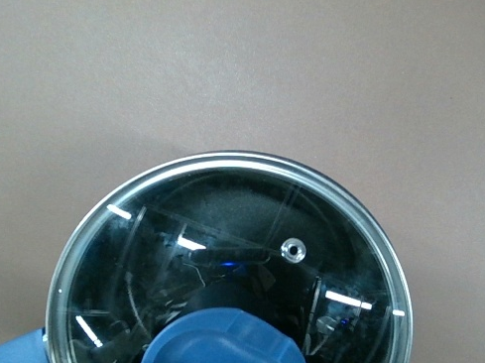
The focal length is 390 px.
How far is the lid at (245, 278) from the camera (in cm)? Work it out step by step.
Actual size ≈ 16.0 cm
Edge pixels: (56, 267), (407, 288)
Size in the image = √((407 - 56)² + (288 - 267)²) = 352 px
Depth = focal length · actual size / size in the image = 390 · 16.0 / 352 = 17.7 cm
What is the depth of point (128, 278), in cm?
18.6
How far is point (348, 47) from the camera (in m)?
0.25
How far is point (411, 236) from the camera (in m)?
0.27
